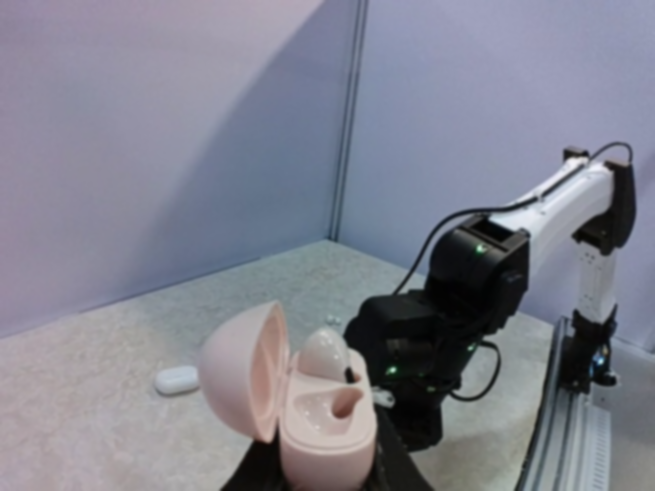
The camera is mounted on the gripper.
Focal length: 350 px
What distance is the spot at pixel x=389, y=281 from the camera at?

~33 inches

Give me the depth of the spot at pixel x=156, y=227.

~25 inches

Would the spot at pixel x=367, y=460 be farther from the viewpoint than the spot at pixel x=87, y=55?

no

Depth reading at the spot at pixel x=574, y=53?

~23 inches

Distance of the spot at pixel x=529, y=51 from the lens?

~26 inches

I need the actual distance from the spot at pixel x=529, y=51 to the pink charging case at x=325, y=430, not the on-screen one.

~36 inches

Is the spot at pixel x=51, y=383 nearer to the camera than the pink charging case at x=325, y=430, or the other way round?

the pink charging case at x=325, y=430

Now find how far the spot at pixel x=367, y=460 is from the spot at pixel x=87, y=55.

~26 inches

